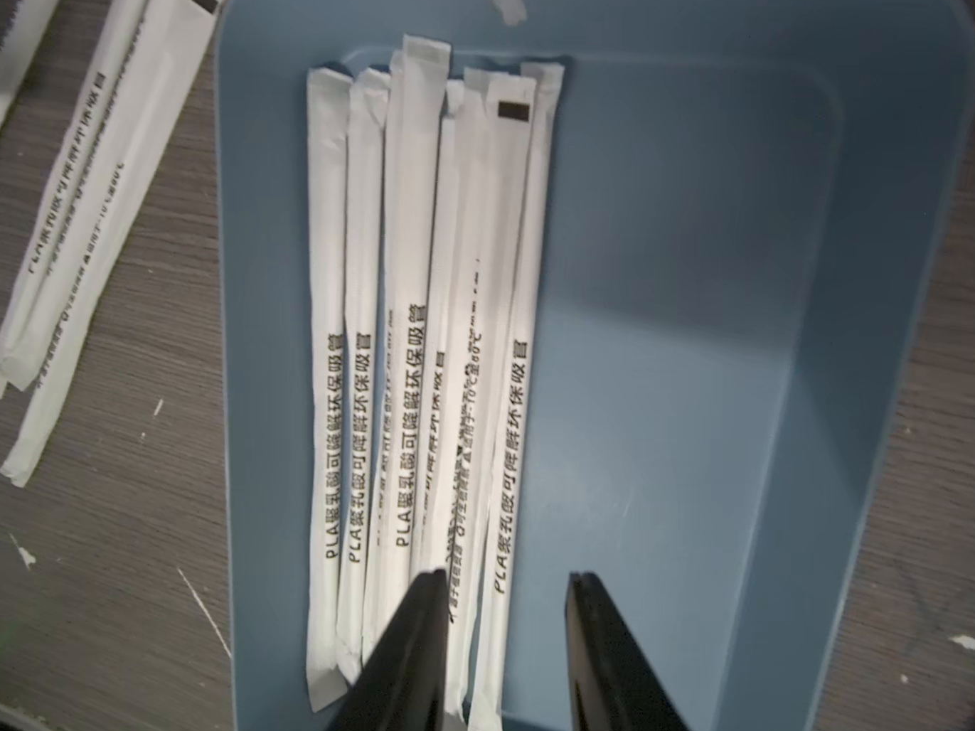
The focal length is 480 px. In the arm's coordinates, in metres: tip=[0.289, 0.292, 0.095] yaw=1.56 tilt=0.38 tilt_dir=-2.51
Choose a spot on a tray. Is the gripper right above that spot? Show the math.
Tray: at (707, 337)
Spot straight below the gripper: (574, 439)
Error right in the image ~ 0.042 m
Error up in the image ~ 0.036 m
Image right, in the arm's axes = (cos(yaw), sin(yaw)) = (cos(1.56), sin(1.56)) = (0.011, 1.000)
Image up, in the arm's axes = (-sin(yaw), cos(yaw)) = (-1.000, 0.011)
Move = error right * image right + error up * image up = 0.042 * (0.011, 1.000) + 0.036 * (-1.000, 0.011) = (-0.036, 0.042) m
Goal = tip + move = (0.289, 0.292) + (-0.036, 0.042) = (0.253, 0.334) m
Distance to move = sqrt((-0.036)**2 + 0.042**2) = 0.055 m
Lined up (within 0.02 m)? 0.055 >= 0.02, so no
